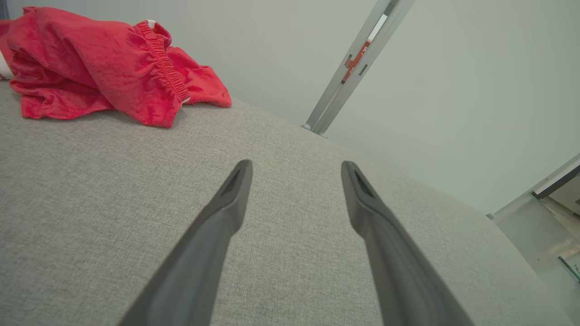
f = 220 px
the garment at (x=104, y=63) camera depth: 0.204 metres
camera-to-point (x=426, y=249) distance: 0.317 metres
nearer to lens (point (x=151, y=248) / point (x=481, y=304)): Point (x=151, y=248)
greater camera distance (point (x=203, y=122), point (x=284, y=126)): Point (x=284, y=126)
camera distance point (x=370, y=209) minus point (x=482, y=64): -0.550 metres
